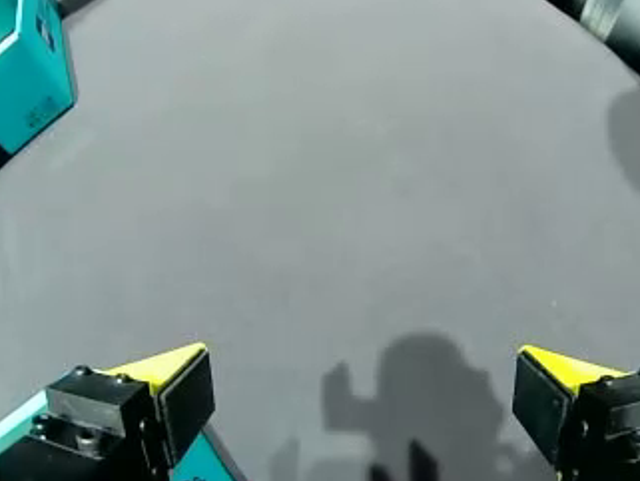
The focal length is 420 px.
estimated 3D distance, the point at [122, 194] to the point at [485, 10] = 49 cm
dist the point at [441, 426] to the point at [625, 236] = 25 cm
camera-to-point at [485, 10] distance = 45 cm
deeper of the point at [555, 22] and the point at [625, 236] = The point at [555, 22]
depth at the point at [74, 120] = 48 cm
